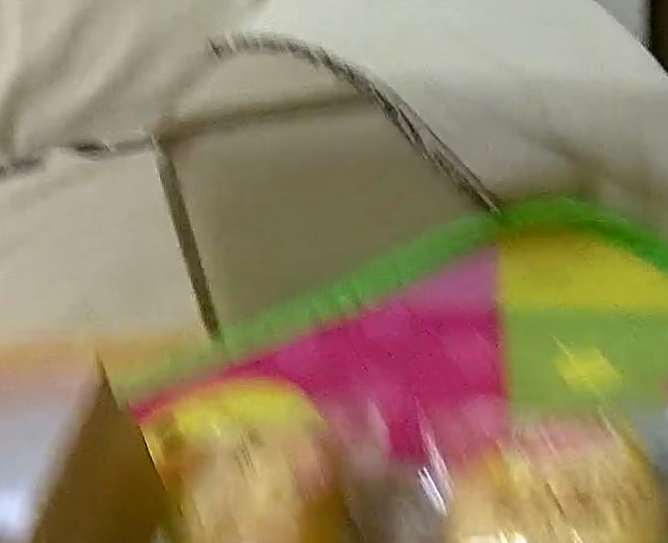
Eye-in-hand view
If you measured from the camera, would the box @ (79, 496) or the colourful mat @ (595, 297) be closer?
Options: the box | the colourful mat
the box
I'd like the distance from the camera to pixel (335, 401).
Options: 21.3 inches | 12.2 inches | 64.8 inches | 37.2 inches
12.2 inches
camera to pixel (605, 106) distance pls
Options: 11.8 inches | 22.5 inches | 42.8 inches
11.8 inches
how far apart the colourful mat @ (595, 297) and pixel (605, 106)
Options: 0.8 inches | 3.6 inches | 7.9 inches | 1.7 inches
3.6 inches
